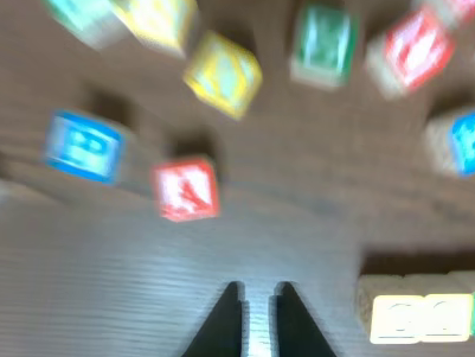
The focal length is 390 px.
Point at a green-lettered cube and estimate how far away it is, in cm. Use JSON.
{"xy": [328, 29], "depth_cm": 20.6}
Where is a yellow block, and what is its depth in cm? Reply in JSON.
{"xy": [447, 311], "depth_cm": 22.7}
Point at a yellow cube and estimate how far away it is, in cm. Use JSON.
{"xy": [223, 74], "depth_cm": 20.5}
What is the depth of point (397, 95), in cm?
24.2
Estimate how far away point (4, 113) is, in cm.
23.0
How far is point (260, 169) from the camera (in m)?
0.24
